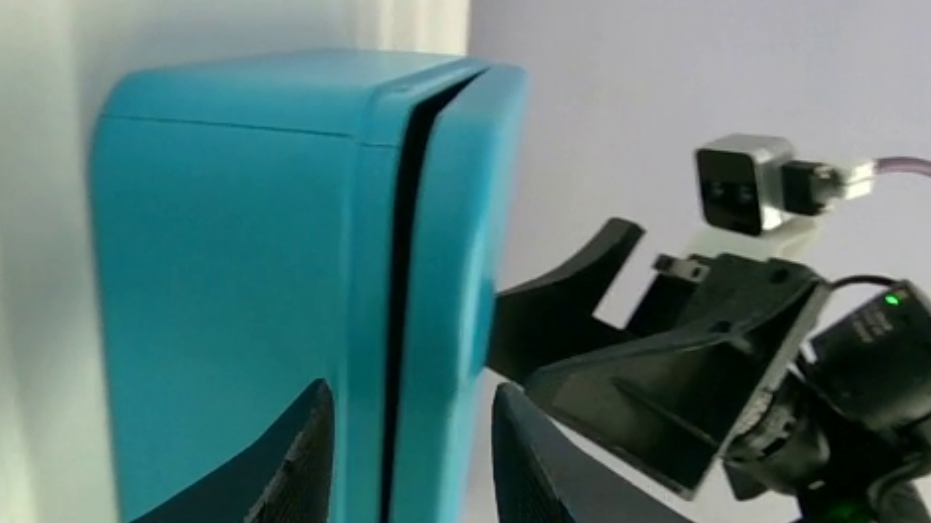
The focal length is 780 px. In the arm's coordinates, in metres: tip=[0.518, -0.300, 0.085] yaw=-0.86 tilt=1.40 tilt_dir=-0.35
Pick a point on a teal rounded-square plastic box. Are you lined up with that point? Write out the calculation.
Teal rounded-square plastic box: at (300, 207)
Going straight down, the gripper lands at: (251, 380)
Offset right in the image ≈ 0.005 m
Offset up in the image ≈ 0.035 m
Image right, in the arm's axes = (cos(yaw), sin(yaw)) = (cos(-0.86), sin(-0.86)) = (0.652, -0.758)
Image up, in the arm's axes = (-sin(yaw), cos(yaw)) = (0.758, 0.652)
Move = offset right * image right + offset up * image up = 0.005 * (0.652, -0.758) + 0.035 * (0.758, 0.652) = (0.030, 0.019) m
New position = tip + move = (0.518, -0.300) + (0.030, 0.019) = (0.548, -0.281) m
Length of the move = sqrt(0.030^2 + 0.019^2) = 0.036 m
Lined up (within 0.02 m)? 0.036 >= 0.02, so no
